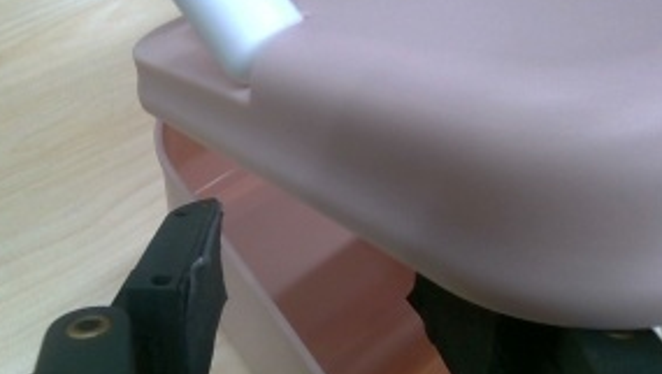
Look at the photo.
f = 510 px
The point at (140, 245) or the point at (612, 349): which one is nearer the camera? The point at (612, 349)
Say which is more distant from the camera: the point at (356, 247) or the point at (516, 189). The point at (356, 247)
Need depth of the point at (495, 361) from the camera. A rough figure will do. 3 inches
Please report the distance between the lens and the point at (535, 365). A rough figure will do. 3 inches
